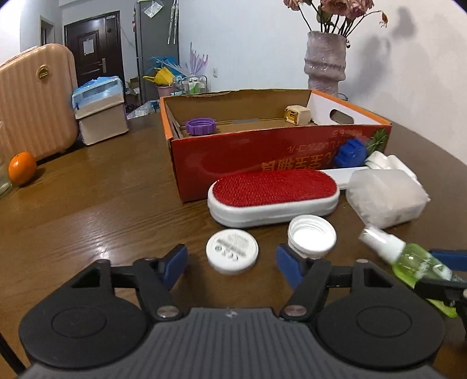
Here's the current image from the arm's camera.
Q1. How does the small beige cube @ [297, 115] compare with the flat white cap @ [232, 252] in distance from the camera? Answer farther or closer.
A1. Farther

Q2. Suppose the red cardboard box @ [263, 152] doesn't move. Would the small beige cube @ [297, 115] have to travel farther from the camera or closer to the camera to reach it?
A2. Closer

Q3. To be at the small beige cube @ [297, 115], must the white lint brush @ [274, 197] go farther from the camera or closer to it?
A3. Farther

Q4. In this wrist-camera shot, is the flat white cap @ [232, 252] to the right or the left of the upturned white threaded lid @ [311, 235]?
A4. Left

Q5. to bring the upturned white threaded lid @ [311, 235] to the small beige cube @ [297, 115], closer to camera or farther from camera?
A5. Farther

Q6. Relative to the white lint brush @ [274, 197], is the small beige cube @ [297, 115] up or down in the image?
A6. Up

